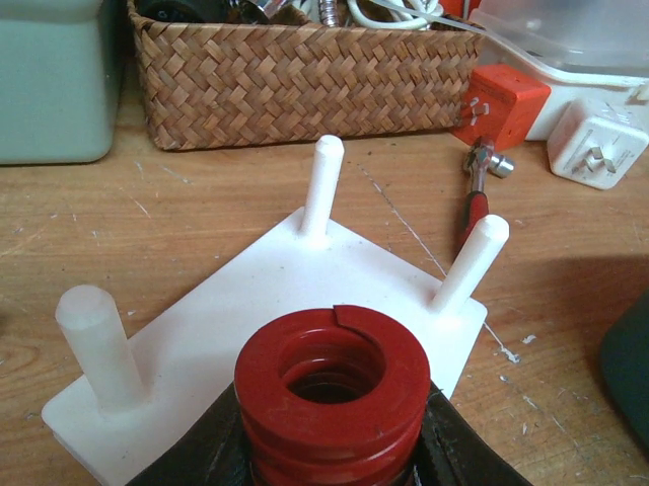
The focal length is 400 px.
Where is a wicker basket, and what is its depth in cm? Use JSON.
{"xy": [224, 85], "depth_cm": 25.4}
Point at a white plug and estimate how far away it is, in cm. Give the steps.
Pixel: (598, 139)
Opposite edges: (572, 179), (620, 106)
Size in pixels = √((620 - 572)² + (179 - 106)²) = 87 px
True size ≈ 7.4 cm
Depth = focal length · true size / size in pixels = 400 · 7.4 / 87 = 34.0 cm
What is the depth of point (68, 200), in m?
0.228
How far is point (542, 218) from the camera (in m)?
0.305
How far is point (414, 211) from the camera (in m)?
0.281
